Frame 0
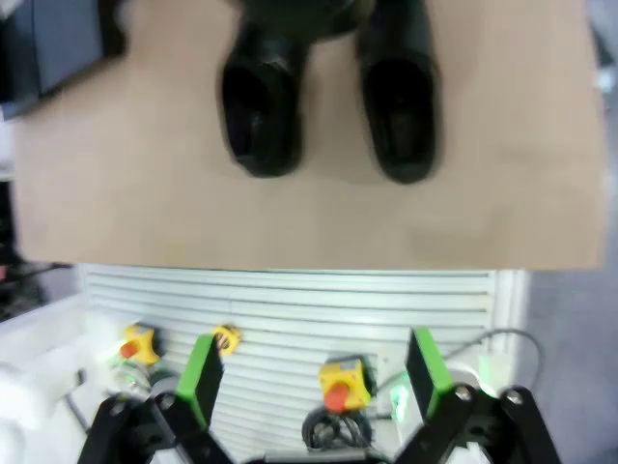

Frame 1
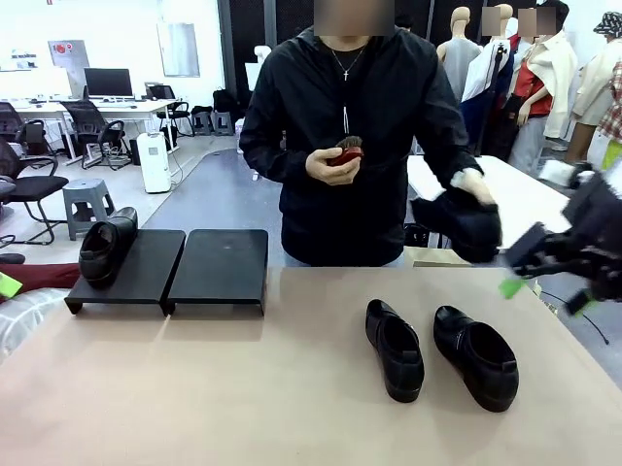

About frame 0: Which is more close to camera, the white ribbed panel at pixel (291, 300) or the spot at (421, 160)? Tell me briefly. I'd say the spot at (421, 160).
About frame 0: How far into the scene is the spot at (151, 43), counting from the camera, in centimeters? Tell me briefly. 47.2 centimeters from the camera.
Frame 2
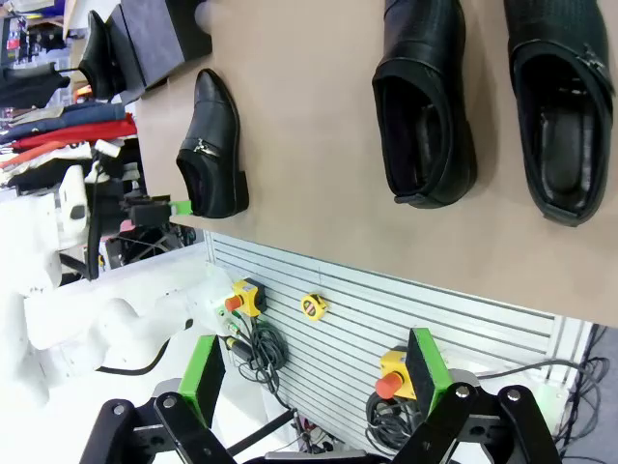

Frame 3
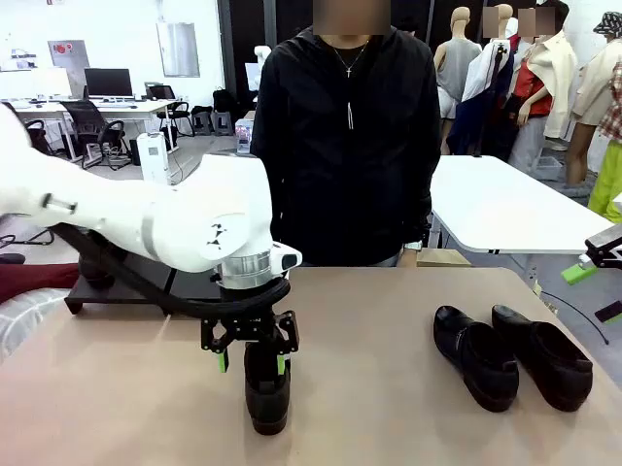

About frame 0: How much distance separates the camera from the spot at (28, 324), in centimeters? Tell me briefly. It's about 146.3 centimeters away.
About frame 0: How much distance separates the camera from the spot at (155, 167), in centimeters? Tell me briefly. Roughly 50.9 centimeters.
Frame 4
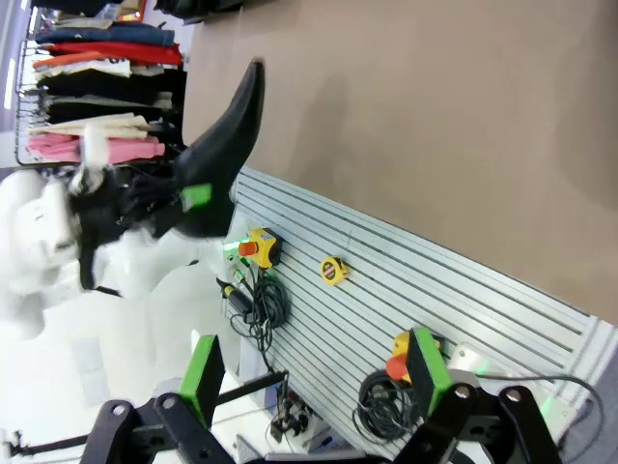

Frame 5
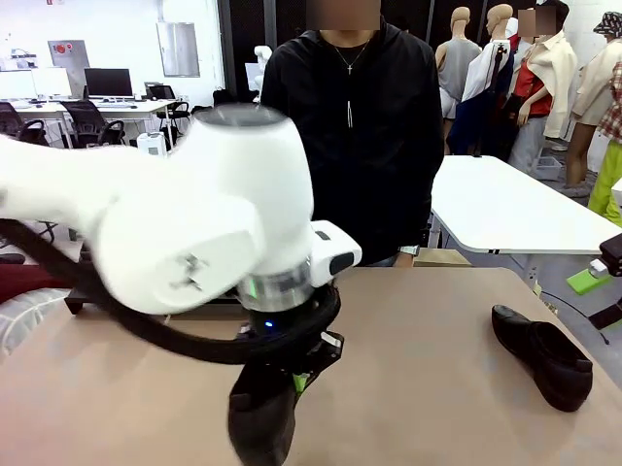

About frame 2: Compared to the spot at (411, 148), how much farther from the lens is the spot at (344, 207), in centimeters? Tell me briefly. About 14.8 centimeters.
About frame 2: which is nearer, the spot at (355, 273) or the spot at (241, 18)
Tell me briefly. That would be the spot at (241, 18).
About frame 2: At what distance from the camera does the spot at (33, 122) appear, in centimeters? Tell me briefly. That's 130.1 centimeters.
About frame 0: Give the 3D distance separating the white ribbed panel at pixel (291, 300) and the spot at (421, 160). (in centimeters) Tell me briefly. Around 39.9 centimeters.
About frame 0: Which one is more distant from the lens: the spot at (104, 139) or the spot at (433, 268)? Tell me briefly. The spot at (104, 139), I'd say.
